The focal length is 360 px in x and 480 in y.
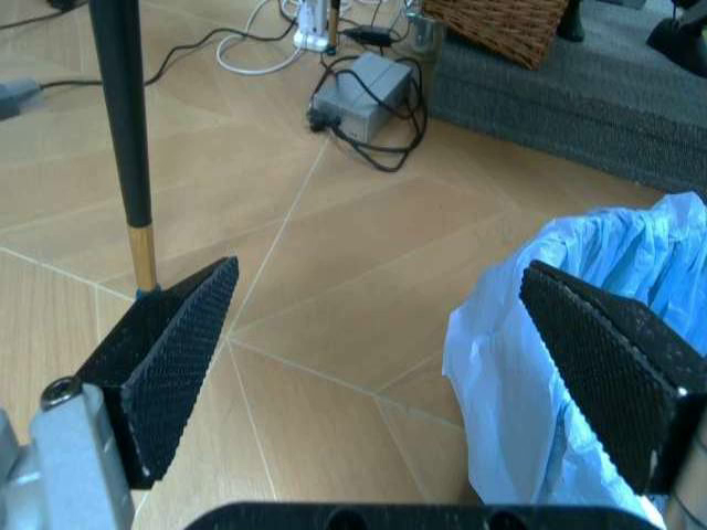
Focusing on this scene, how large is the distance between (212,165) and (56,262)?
26.2cm

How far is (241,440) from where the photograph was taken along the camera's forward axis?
1.257 ft

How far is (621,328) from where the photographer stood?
0.283ft

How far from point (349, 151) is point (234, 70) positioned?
1.244 ft

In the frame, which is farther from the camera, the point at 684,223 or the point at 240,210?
the point at 240,210

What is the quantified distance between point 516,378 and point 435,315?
312 mm

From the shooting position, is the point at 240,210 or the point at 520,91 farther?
the point at 520,91

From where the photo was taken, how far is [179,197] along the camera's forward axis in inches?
23.43

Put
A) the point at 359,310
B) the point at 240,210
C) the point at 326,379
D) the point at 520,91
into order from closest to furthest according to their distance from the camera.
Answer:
1. the point at 326,379
2. the point at 359,310
3. the point at 240,210
4. the point at 520,91

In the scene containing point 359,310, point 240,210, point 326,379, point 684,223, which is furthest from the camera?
point 240,210

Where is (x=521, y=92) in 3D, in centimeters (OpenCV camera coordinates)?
(36.6, -28.3, 76.3)

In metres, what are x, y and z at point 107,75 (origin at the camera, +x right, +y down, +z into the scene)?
(-0.220, -0.130, 0.318)

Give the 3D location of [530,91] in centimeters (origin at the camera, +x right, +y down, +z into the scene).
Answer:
(38.2, -28.3, 75.7)

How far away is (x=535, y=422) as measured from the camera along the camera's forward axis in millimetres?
179

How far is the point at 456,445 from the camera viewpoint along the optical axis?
0.404 m

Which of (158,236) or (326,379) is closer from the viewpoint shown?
(326,379)

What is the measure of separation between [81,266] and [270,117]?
0.421 meters

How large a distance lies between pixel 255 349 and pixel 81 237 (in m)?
0.309

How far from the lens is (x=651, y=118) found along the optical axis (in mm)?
708

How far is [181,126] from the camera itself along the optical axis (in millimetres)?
719

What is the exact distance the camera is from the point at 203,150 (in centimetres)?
67.9

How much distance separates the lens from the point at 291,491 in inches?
14.20

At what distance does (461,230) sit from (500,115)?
12.23 inches
